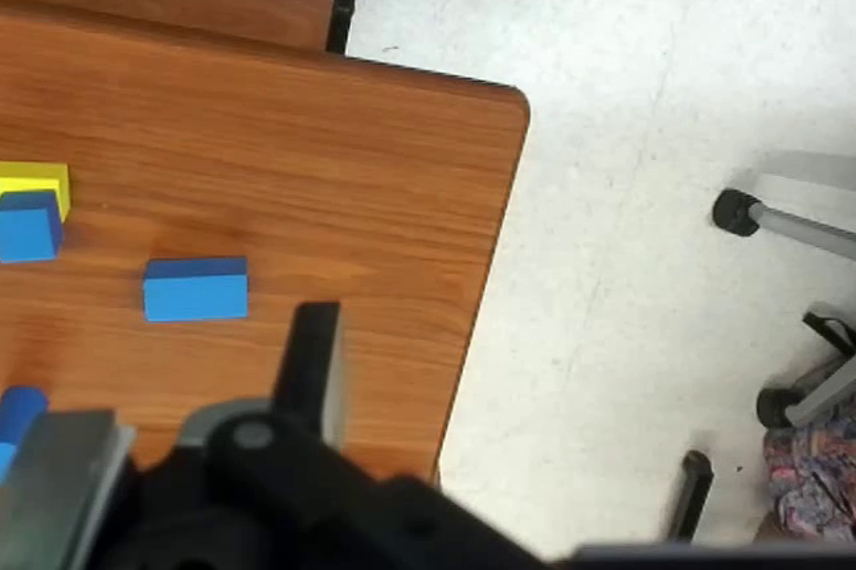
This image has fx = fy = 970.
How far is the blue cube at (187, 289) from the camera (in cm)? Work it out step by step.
Real span ≈ 5.9 cm
Edge pixels: (143, 292), (247, 287)
Span in pixels = √((247 - 143)² + (292 - 287)²) = 104 px
Distance = focal length · real span / span in pixels = 970 · 5.9 / 104 = 55.0 cm
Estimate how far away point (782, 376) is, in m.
1.628
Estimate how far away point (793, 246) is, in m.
1.527
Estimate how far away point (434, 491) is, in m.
0.096
